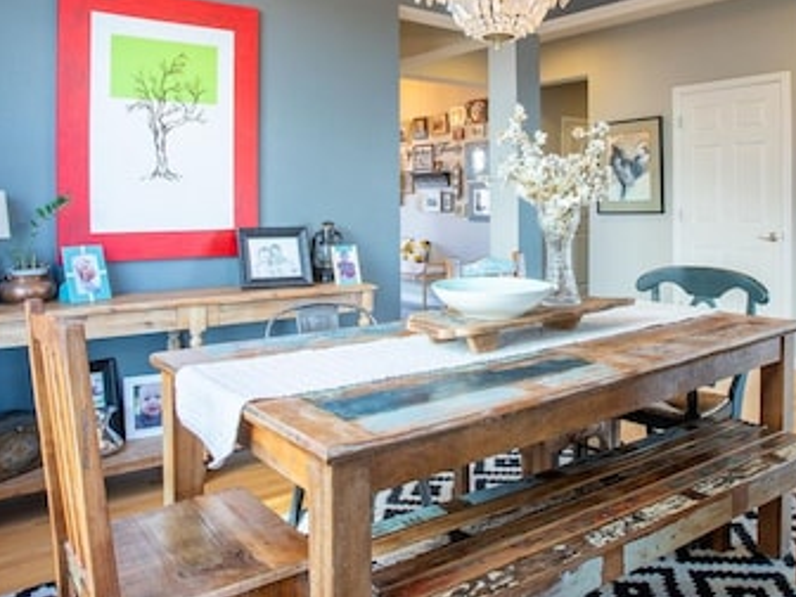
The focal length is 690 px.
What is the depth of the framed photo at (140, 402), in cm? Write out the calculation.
Edges: (141, 374), (143, 439)
True span ≈ 27.8 cm
Apparent span = sqrt((143 - 141)^2 + (439 - 374)^2) = 65 px
Depth = focal length * true span / apparent span = 690 * 27.8 / 65 = 295.1 cm
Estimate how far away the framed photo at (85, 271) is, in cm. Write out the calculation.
Edges: (85, 244), (85, 303)
True span ≈ 24.6 cm
Apparent span = 303 - 244 = 59 px
Depth = focal length * true span / apparent span = 690 * 24.6 / 59 = 287.7 cm
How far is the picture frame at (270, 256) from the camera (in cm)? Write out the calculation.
Edges: (238, 256), (310, 256)
True span ≈ 34.7 cm
Apparent span = 310 - 238 = 72 px
Depth = focal length * true span / apparent span = 690 * 34.7 / 72 = 332.5 cm
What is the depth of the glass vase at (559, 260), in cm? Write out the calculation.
Edges: (560, 219), (562, 306)
True span ≈ 27.8 cm
Apparent span = sqrt((562 - 560)^2 + (306 - 219)^2) = 87 px
Depth = focal length * true span / apparent span = 690 * 27.8 / 87 = 220.5 cm
